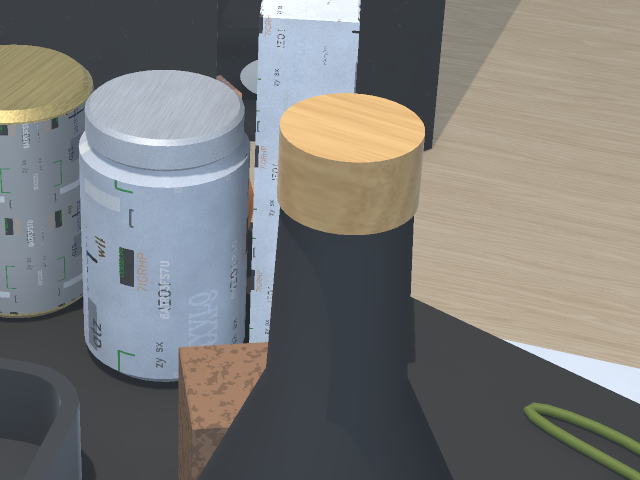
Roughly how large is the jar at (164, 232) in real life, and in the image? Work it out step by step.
Real size ≈ 13.7 cm
Opposite edges: (164, 70), (164, 381)
Apparent size = 381 − 70 = 311 px
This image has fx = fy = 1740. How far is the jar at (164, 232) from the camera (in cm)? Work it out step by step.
Depth = focal length × real size / apparent size = 1740 × 13.7 / 311 = 76.6 cm
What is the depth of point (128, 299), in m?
0.75
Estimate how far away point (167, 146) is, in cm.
71.4
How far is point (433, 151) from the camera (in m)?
2.73
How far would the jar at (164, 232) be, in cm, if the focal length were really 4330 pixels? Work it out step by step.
Depth = focal length × real size / apparent size = 4330 × 13.7 / 311 = 190.7 cm
